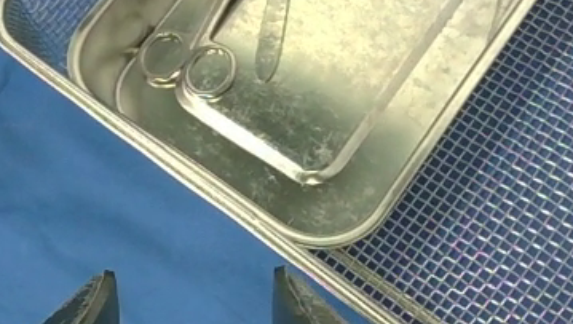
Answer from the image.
Find the distance between point column 425, row 8 and the camera. Report lengths in centimeters. Tell me briefly. Answer: Roughly 34.6 cm from the viewpoint.
Report the depth value at point column 541, row 166. Report lengths in centimeters. Tell me briefly. Answer: It's 32.4 cm away.
Point column 334, row 10 is how far from point column 219, row 168, in centimeters? Tell me briefly. Answer: roughly 9.7 cm
the depth at point column 219, row 168, in centimeters? Tell me briefly. Answer: The camera is 33.0 cm from point column 219, row 168.
How far into the scene is point column 19, row 169, counting from the camera, in centimeters? Tell me briefly. Answer: I'd estimate 34.2 cm.
